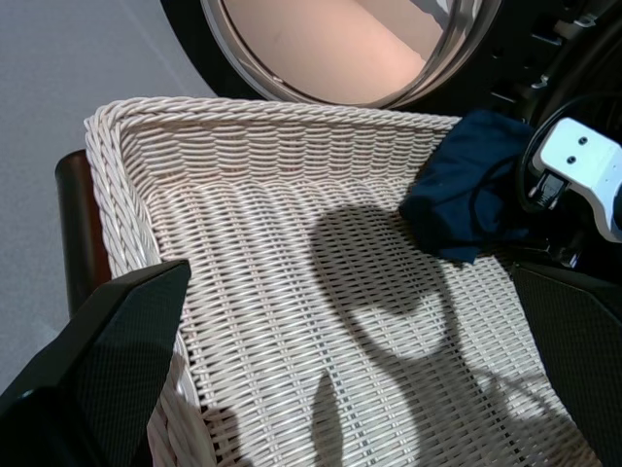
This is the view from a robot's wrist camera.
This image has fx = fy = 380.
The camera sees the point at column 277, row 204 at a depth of 11.9 inches.
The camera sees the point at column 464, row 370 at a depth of 11.0 inches.
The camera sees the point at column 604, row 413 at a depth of 3.0 inches.
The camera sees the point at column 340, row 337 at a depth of 10.2 inches.
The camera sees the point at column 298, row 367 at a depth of 9.3 inches.
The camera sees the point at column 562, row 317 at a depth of 3.5 inches.
